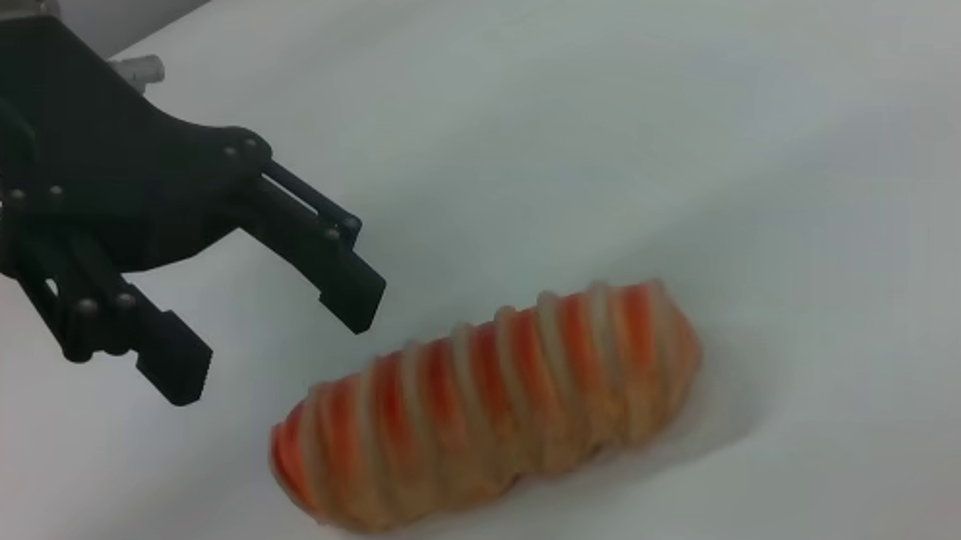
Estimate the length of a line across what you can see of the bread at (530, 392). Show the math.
Actual size ~ 14.2 cm
Edge pixels: (281, 484), (694, 332)
Size in the image = sqrt((694 - 281)**2 + (484 - 332)**2) = 440 px
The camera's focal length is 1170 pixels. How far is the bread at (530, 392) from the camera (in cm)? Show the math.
Distance from the camera = focal length * actual size / size in the image = 1170 * 14.2 / 440 = 37.8 cm
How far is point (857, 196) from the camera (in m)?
0.432
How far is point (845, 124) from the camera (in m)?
0.467
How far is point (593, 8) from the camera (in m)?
0.622
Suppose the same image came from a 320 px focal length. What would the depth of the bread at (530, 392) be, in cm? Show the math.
Distance from the camera = focal length * actual size / size in the image = 320 * 14.2 / 440 = 10.3 cm
